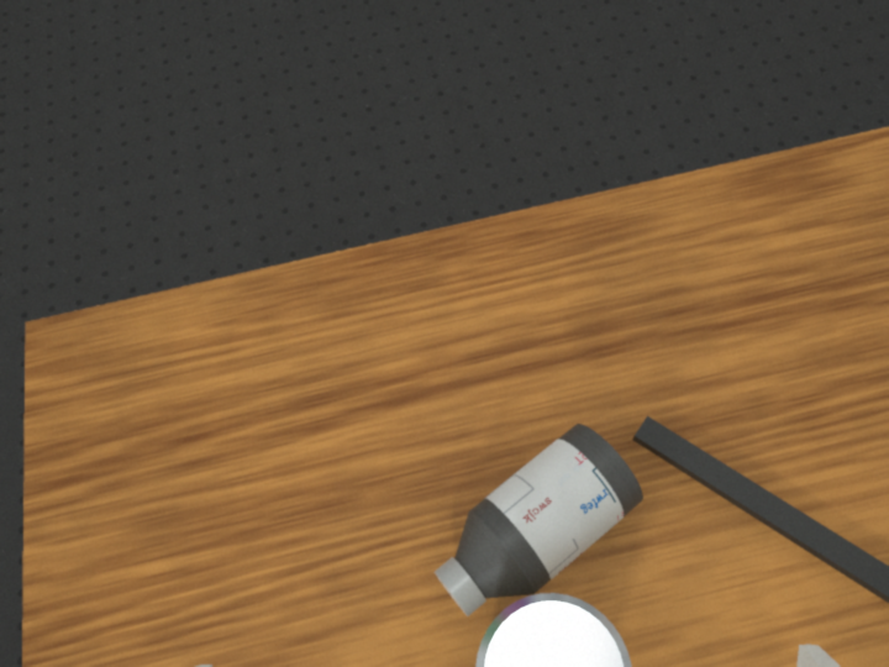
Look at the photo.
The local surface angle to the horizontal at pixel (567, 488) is 1°.
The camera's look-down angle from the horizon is 64°.
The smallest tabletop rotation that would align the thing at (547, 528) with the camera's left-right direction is 38°.
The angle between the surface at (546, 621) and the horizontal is 0°.
